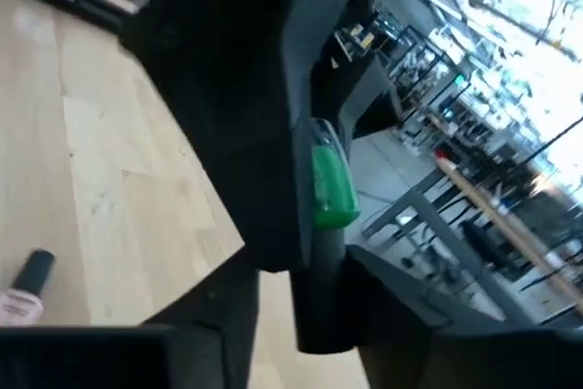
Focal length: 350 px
Question: How far does the pink nail polish bottle sit from the gripper fingertips?
Answer: The fingertips are 17.2 centimetres from the pink nail polish bottle.

